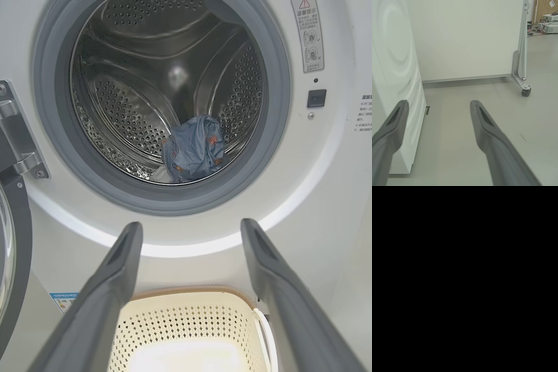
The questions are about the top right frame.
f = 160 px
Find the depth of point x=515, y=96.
1042 mm, roughly.
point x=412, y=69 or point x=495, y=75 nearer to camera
Point x=412, y=69 is closer.
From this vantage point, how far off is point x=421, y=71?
Estimated at 1023 mm.
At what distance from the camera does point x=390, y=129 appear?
Somewhere near 76 mm.
